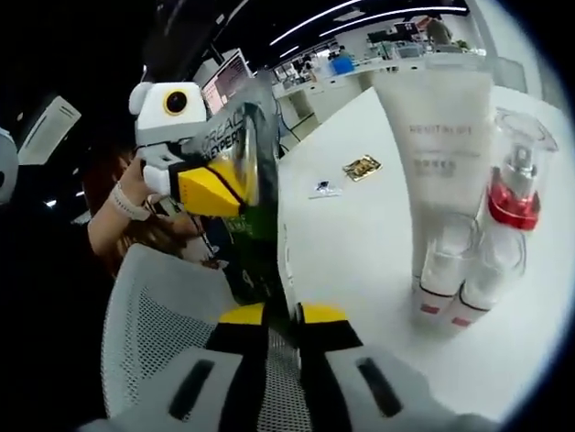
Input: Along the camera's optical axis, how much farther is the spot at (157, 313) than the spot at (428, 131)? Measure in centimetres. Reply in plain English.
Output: Around 9.3 cm, I think.
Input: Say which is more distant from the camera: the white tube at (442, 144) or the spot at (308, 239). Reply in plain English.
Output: It's the spot at (308, 239).
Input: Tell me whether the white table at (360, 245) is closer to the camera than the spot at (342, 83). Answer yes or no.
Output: yes
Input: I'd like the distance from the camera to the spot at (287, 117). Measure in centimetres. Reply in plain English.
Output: The spot at (287, 117) sits about 333.3 cm away.
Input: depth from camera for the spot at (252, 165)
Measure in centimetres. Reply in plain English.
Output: Around 9.3 cm.
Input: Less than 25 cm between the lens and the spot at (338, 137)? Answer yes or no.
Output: no
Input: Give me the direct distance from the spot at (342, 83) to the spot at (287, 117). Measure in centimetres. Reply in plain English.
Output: Just about 147.3 cm.
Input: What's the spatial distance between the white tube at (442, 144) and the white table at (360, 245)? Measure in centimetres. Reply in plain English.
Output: Around 18.0 cm, point to point.
